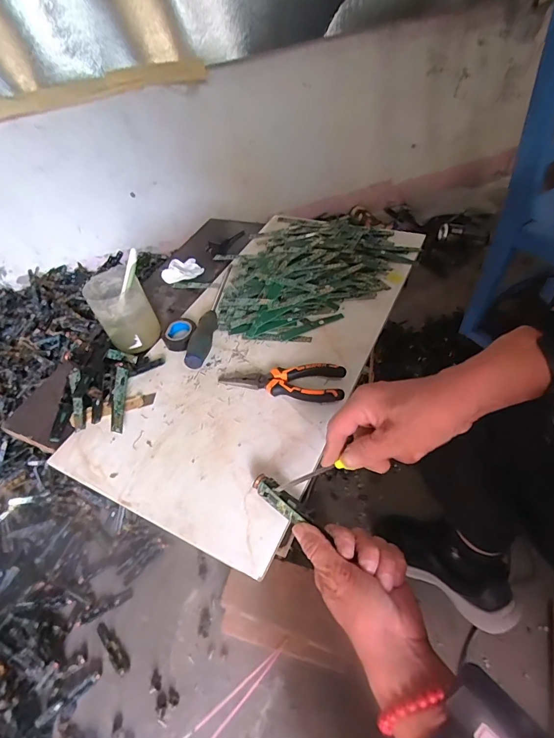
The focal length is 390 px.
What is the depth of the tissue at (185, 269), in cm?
71.9
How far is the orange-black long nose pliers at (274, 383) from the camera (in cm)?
50.4
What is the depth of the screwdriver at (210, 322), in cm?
60.7
